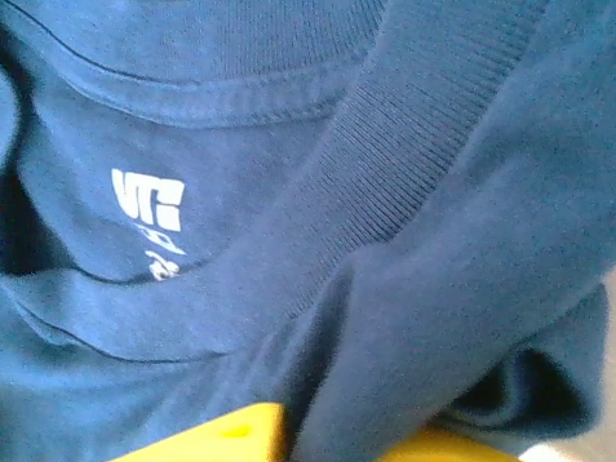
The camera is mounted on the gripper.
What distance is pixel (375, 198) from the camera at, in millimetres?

The camera is 89 millimetres from pixel (375, 198).

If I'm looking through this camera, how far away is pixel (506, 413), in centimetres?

Close to 7.2 centimetres.

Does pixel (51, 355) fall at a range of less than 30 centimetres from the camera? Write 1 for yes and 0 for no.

1

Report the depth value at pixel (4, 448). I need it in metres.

Pixel (4, 448) sits about 0.194 metres away.

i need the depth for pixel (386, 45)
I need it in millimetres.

That's 85 millimetres.

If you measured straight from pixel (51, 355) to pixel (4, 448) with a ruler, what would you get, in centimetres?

Best guess: 6.4 centimetres.

